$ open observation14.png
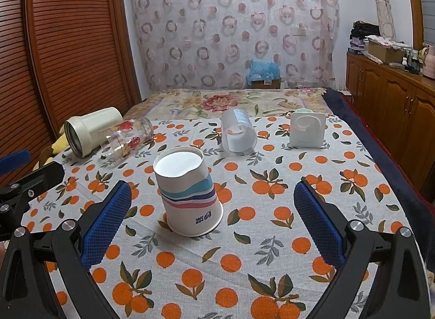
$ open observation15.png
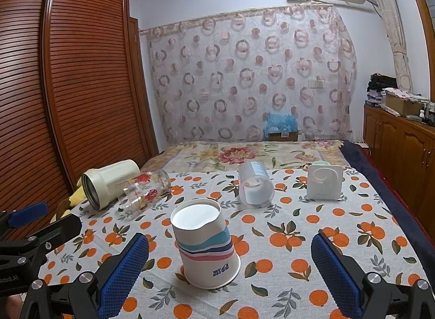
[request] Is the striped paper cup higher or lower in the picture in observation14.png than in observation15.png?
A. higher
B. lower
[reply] A
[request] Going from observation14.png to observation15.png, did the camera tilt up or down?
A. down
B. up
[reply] B
